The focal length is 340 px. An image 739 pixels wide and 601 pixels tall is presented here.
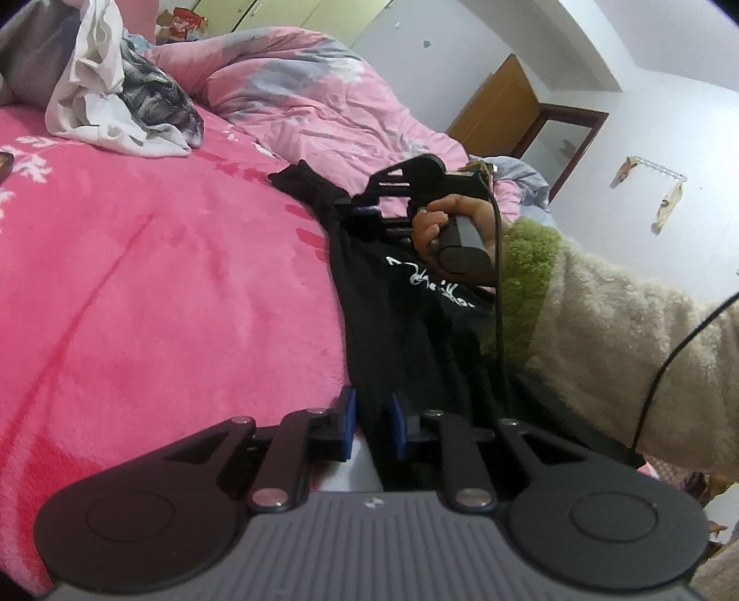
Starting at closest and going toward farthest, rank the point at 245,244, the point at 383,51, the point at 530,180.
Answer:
1. the point at 245,244
2. the point at 530,180
3. the point at 383,51

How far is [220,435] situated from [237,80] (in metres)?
0.940

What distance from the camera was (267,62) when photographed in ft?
2.277

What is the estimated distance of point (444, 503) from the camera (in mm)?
59

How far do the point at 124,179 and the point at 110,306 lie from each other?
141 millimetres

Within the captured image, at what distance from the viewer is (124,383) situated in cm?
8.4

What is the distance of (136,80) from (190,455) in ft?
1.303

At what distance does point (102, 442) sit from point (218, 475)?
3.9 cm

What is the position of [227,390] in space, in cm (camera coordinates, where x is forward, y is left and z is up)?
(11.3, 5.2, -2.8)

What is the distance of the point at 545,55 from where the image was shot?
2.103m

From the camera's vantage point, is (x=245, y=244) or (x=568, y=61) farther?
(x=568, y=61)

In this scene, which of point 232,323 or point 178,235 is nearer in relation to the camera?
point 232,323

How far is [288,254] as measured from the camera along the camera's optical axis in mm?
254

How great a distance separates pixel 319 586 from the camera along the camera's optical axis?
38mm

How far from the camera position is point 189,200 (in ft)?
0.725

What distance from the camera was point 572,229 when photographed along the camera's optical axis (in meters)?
1.831

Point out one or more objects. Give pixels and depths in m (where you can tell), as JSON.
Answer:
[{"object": "rumpled duvet", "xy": [314, 107], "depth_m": 0.734}, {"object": "pink blanket", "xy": [162, 278], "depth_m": 0.133}, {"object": "black T-shirt", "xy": [407, 319]}]

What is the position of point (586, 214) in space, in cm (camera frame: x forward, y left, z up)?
(176.7, -134.2, 61.6)
